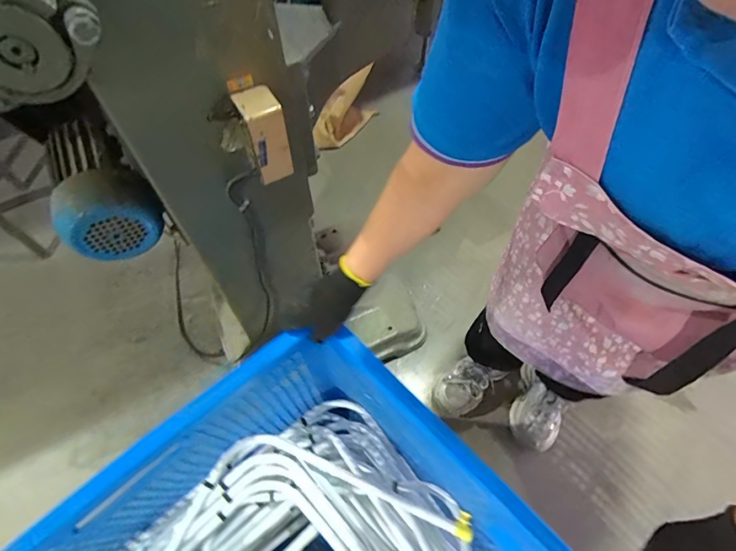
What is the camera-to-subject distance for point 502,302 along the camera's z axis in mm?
749

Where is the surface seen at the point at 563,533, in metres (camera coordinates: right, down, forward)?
(0.485, 0.642, 1.007)

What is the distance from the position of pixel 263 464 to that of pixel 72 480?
0.704 meters

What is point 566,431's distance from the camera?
1147mm

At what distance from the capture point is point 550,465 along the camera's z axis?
110.9 centimetres

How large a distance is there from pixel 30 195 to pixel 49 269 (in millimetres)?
294

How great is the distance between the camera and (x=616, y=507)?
1023 millimetres

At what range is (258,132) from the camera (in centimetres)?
48.0

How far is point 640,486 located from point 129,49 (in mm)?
1359

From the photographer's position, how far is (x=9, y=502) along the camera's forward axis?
99.4 cm

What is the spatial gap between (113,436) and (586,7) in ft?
4.410

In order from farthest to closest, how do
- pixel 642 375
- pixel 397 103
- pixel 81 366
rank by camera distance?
pixel 397 103
pixel 81 366
pixel 642 375

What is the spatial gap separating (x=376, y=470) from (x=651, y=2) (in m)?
0.758

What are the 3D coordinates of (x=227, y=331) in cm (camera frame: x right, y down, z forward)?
(-39.7, 15.8, 114.0)

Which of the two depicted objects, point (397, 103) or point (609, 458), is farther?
point (397, 103)

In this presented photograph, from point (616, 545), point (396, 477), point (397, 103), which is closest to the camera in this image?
point (396, 477)

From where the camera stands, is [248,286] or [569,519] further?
[569,519]

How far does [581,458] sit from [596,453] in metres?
0.040

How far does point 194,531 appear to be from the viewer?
2.161 ft

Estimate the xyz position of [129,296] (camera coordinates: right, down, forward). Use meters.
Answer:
(-0.788, 0.068, 1.339)

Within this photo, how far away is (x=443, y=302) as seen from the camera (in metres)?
1.309

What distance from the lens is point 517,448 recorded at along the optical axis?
105.4cm

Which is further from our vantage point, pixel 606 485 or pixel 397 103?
pixel 397 103
